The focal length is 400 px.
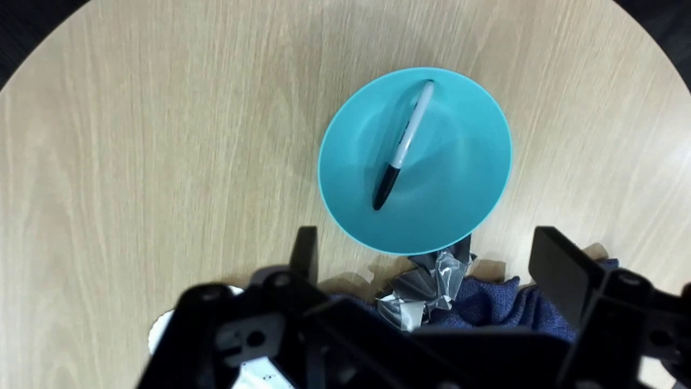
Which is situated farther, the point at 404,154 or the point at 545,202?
the point at 545,202

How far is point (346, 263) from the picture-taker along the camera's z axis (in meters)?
0.434

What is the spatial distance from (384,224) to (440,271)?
0.250 ft

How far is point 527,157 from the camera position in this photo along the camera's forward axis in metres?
0.413

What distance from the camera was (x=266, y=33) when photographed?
347mm

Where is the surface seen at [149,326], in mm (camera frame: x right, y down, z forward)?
(-224, 146, 444)

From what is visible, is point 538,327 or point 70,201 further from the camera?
point 538,327

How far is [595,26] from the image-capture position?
1.222 ft

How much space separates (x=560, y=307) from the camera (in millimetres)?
137

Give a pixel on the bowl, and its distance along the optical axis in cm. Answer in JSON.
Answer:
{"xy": [464, 179], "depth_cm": 39.4}

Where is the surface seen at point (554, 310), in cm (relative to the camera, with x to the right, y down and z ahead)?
(23.2, 13.0, 44.8)

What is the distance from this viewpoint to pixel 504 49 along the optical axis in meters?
0.370

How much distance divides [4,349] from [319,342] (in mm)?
528

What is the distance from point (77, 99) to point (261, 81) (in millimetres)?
164

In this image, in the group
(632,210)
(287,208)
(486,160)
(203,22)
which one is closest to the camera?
(203,22)

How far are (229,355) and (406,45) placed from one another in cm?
32.2

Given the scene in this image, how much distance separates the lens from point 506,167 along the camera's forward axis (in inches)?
13.92

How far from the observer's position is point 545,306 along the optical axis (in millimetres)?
451
